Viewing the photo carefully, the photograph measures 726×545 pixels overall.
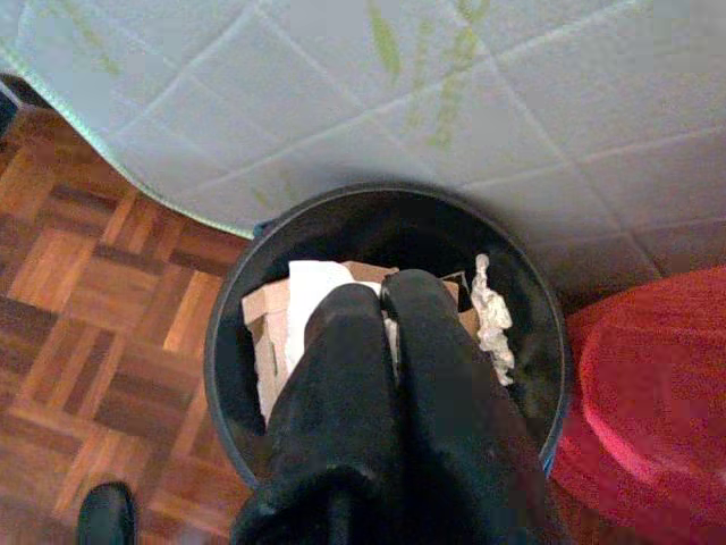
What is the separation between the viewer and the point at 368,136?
0.350 m

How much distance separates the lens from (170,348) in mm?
684

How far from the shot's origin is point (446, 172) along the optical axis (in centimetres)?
36.4

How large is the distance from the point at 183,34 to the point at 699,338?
1.189ft

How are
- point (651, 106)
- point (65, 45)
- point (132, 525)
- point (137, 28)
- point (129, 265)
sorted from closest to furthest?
point (651, 106), point (137, 28), point (65, 45), point (132, 525), point (129, 265)

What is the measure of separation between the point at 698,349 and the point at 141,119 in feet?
1.548

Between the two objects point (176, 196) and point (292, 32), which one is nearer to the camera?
point (292, 32)

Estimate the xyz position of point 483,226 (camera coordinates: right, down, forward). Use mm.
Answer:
(102, -36, 390)

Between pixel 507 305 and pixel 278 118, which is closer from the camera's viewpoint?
pixel 278 118

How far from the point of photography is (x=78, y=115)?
1.527 feet

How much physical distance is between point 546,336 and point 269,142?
289 millimetres

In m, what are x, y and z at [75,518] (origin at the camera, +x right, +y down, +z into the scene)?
(-0.384, 0.333, 0.614)

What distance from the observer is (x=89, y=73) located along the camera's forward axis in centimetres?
38.3

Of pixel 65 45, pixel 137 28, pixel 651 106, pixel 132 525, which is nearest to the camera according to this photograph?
pixel 651 106

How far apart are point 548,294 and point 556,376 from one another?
0.216ft

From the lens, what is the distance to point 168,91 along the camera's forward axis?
37.1cm

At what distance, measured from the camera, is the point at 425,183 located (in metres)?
0.392

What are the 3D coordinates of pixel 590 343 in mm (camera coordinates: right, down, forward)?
(173, 56, 348)

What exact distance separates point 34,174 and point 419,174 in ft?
2.443

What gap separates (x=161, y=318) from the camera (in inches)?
27.50

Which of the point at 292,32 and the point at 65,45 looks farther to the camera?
the point at 65,45

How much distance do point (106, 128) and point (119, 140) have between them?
0.021 metres

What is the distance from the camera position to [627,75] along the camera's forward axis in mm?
231
